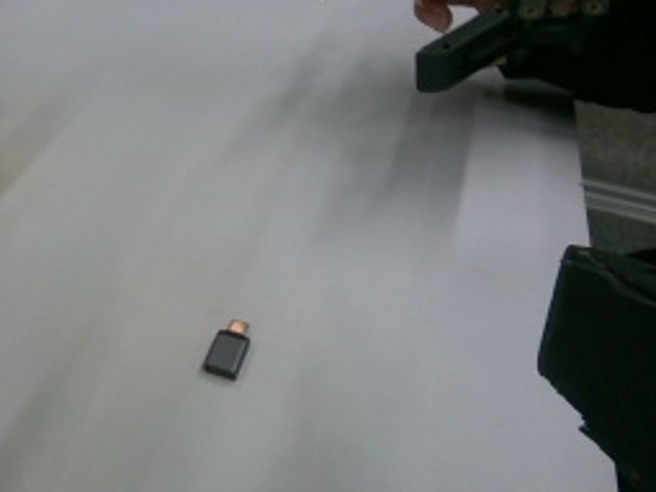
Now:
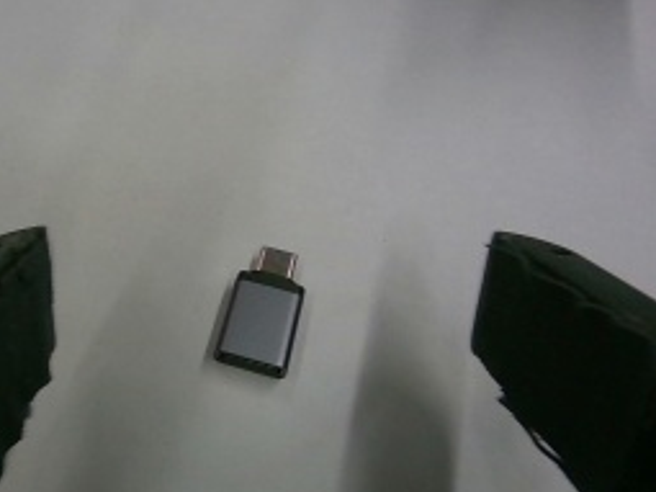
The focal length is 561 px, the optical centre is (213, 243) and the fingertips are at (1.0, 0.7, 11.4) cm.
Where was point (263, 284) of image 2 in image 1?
[230, 336]
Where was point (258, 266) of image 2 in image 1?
[230, 328]
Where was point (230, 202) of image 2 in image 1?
[219, 298]
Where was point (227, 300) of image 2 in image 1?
[212, 343]
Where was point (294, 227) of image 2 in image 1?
[250, 311]
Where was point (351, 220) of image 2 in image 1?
[281, 308]
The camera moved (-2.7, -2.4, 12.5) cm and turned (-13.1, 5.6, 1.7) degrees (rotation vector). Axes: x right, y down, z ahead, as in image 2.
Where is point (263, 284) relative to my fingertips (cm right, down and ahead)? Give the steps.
In image 1: (230, 336)
Lens distortion: small
Without the rotation = (230, 336) rotated by (13.1, -5.6, -1.7) degrees = (176, 207)
Shift in x = 176 - 263 = -87 px
Pixels from centre = 176 - 213 = -37 px
Depth = (focal length * move right - pixels from centre * move ahead) / shift = (561 * (-2.7) - (-37) * 12.5) / (-87) = (-1514.7 - (-462.5)) / (-87) = -1052.2 / (-87) = 12.1 cm
Right of the camera = (x - centre x) * depth / focal length = (263 - 213) * 12.1 / 561 = 1.1 cm
Down from the camera = (y - centre y) * depth / focal length = (284 - 243) * 12.1 / 561 = 0.9 cm
From the fingertips = (right, down, depth) - fingertips = (1.1, 0.9, 12.1) - (1.0, 0.7, 11.4) = (0.1, 0.2, 0.7) cm
Between the fingers? maybe
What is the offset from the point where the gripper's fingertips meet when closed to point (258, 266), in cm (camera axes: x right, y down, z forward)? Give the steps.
In image 1: (230, 328)
Lens distortion: small
Without the rotation = (230, 328) rotated by (13.1, -5.6, -1.7) degrees = (176, 199)
Shift in x = 176 - 258 = -82 px
Pixels from centre = 176 - 213 = -37 px
Depth = (focal length * move right - pixels from centre * move ahead) / shift = (561 * (-2.7) - (-37) * 12.5) / (-82) = (-1514.7 - (-462.5)) / (-82) = -1052.2 / (-82) = 12.8 cm
Right of the camera = (x - centre x) * depth / focal length = (258 - 213) * 12.8 / 561 = 1.0 cm
Down from the camera = (y - centre y) * depth / focal length = (266 - 243) * 12.8 / 561 = 0.5 cm
From the fingertips = (right, down, depth) - fingertips = (1.0, 0.5, 12.8) - (1.0, 0.7, 11.4) = (0.0, -0.2, 1.4) cm
Between the fingers? maybe
